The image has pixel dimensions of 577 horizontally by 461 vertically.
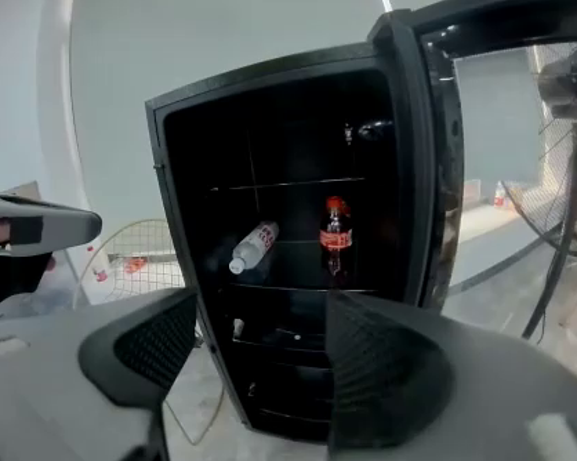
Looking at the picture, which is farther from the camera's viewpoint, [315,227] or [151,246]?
[151,246]

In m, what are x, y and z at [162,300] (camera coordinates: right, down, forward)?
(-0.047, 0.028, 0.071)

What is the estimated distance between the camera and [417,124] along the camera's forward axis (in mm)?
156

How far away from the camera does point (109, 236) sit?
0.962 metres

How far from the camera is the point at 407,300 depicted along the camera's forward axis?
228 mm

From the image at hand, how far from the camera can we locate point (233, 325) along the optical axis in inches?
19.76

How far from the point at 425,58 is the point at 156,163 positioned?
370 mm

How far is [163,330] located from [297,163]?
1.756 ft

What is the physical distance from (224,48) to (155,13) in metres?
0.444

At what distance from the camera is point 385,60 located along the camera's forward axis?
6.87 inches

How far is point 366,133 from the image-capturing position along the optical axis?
253 mm

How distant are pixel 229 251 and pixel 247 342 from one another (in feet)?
0.785

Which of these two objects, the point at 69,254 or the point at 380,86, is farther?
the point at 69,254

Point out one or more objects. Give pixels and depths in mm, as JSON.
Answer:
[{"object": "door", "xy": [432, 160], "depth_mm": 161}, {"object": "open fridge", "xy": [276, 73], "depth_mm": 208}, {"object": "soda bottle", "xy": [337, 238], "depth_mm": 406}]

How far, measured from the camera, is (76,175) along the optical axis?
75.8 centimetres

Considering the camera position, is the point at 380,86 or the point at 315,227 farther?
the point at 315,227

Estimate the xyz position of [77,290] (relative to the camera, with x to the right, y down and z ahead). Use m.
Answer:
(-0.999, 0.351, 0.733)

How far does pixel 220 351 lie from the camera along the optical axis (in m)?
0.437
